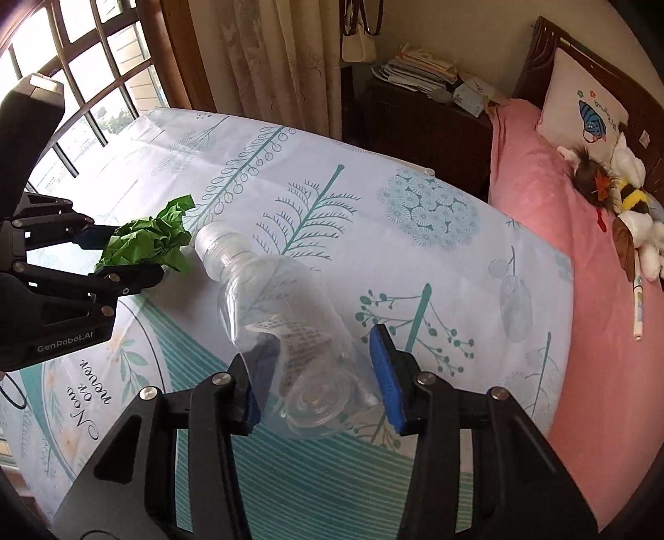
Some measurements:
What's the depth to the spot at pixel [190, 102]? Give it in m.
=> I'd estimate 0.55 m.
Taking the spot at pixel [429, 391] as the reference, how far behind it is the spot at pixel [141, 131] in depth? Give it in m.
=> Close to 0.22 m.
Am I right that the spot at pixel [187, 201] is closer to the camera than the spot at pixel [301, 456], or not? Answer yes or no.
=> no
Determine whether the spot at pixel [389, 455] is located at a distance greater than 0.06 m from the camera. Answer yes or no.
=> yes
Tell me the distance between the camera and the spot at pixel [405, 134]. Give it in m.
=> It's about 0.75 m away.
